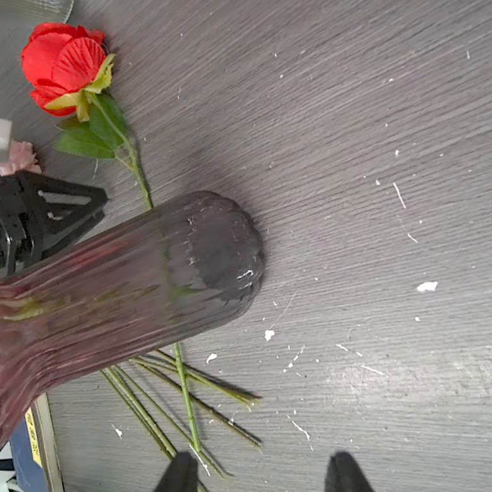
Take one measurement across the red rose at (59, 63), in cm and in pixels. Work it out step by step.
Real size: about 7.6 cm
Edge pixels: (38, 104), (79, 26)
Size in the image = sqrt((79 - 38)^2 + (104 - 26)^2) = 88 px
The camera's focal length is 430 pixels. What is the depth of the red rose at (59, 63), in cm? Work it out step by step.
Distance = focal length * real size / size in the image = 430 * 7.6 / 88 = 37.1 cm
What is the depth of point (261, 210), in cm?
33.7
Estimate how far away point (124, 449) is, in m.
0.514
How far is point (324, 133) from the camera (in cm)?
29.4
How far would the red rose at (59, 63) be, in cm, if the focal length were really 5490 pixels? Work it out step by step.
Distance = focal length * real size / size in the image = 5490 * 7.6 / 88 = 474.1 cm
